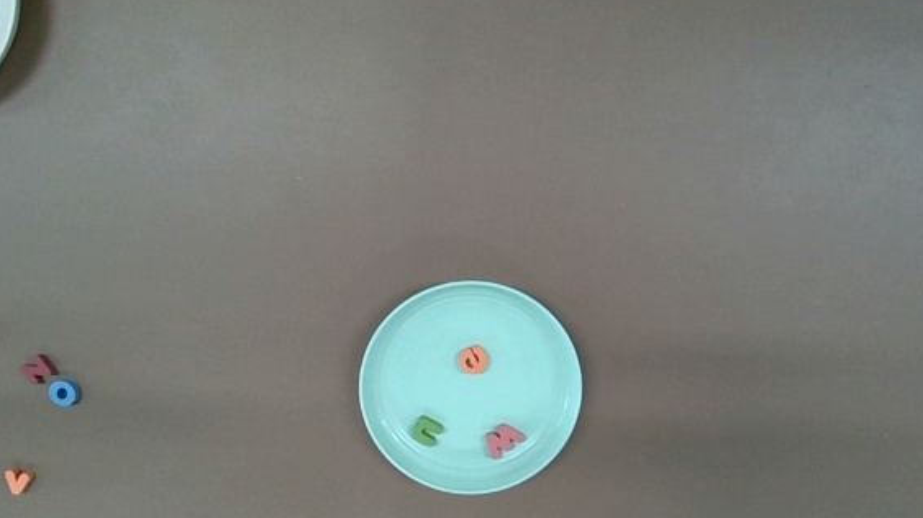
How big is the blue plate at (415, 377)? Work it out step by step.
Real span ≈ 19.9 cm
Opposite edges: (359, 388), (581, 388)
Span in the image = 581 - 359 = 222 px
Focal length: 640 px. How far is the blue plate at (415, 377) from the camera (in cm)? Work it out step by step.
Distance from the camera = focal length × real span / span in the image = 640 × 19.9 / 222 = 57.4 cm
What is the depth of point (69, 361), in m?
0.59
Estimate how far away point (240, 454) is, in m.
0.61
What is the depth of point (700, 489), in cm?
60.7
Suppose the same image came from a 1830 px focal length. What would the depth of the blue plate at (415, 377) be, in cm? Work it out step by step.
Distance from the camera = focal length × real span / span in the image = 1830 × 19.9 / 222 = 164.0 cm
